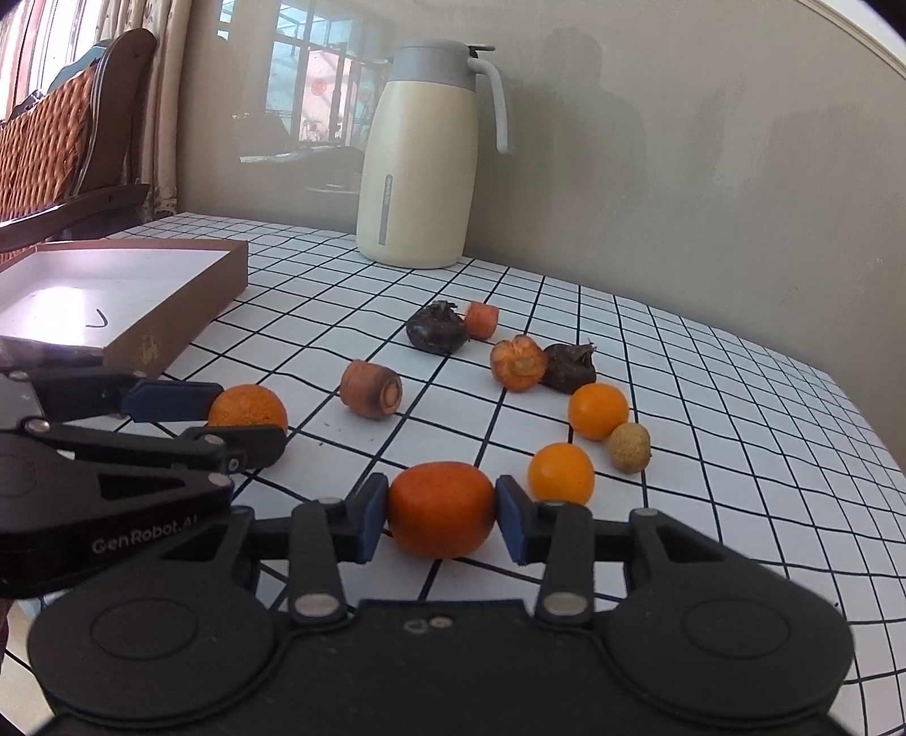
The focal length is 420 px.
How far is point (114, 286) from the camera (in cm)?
33.4
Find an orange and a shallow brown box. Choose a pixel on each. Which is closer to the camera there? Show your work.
Orange: pixel (441, 507), depth ≈ 12.7 cm
Shallow brown box: pixel (127, 305), depth ≈ 30.4 cm
Comparison: 12.7 < 30.4
Closer to the camera: orange
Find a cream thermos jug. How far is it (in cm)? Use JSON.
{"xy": [423, 141], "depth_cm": 39.5}
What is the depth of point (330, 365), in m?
0.277
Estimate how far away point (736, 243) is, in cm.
44.2
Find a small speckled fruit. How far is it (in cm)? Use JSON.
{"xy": [630, 440], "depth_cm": 21.3}
